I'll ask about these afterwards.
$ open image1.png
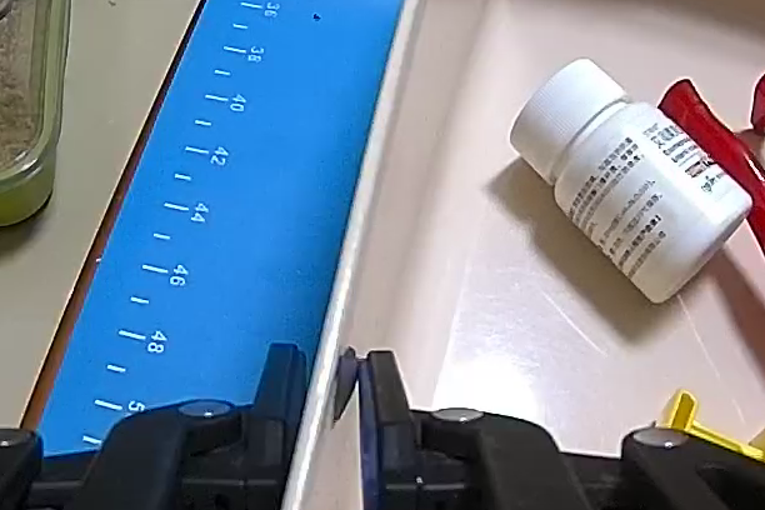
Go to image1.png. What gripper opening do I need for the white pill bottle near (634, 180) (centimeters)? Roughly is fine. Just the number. 4
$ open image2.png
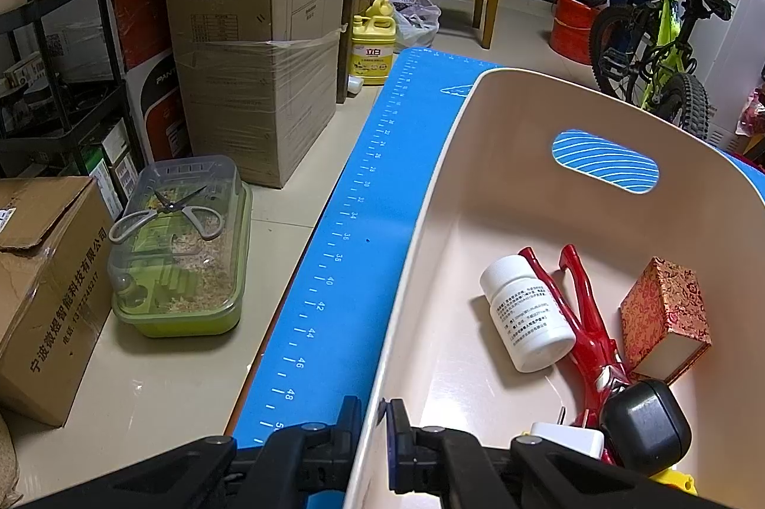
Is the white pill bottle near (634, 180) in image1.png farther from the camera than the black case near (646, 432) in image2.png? Yes
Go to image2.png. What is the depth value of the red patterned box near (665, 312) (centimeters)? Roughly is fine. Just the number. 21
